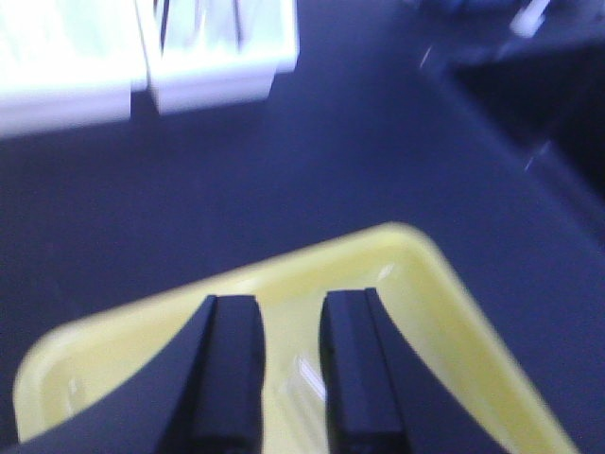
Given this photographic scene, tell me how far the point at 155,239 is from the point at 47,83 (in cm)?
15.9

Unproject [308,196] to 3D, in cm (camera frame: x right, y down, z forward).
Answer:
(1.6, -1.1, 46.7)

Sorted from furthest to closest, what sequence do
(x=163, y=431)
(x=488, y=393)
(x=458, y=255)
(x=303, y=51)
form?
(x=303, y=51) > (x=458, y=255) > (x=488, y=393) > (x=163, y=431)

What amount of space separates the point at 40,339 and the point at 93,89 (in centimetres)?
22.9

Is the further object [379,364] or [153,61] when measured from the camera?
[153,61]

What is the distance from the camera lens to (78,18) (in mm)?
525

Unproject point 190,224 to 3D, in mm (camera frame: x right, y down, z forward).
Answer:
(-91, 16, 417)

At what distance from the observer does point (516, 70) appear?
757mm

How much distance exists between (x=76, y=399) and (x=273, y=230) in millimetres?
204

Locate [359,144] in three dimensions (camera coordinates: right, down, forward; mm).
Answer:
(77, -72, 532)

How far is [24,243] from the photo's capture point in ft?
1.22

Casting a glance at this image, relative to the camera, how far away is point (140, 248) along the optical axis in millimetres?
392

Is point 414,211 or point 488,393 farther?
point 414,211

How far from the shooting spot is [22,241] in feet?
1.23

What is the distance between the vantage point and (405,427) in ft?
0.23

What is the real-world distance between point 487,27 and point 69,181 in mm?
673

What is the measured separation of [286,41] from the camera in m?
0.49

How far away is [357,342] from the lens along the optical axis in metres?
0.09

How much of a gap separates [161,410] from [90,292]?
0.32 m

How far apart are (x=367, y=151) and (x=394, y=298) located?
180mm

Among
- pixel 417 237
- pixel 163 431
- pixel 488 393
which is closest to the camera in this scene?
pixel 163 431

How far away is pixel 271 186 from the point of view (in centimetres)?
46.5

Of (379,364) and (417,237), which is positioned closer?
(379,364)
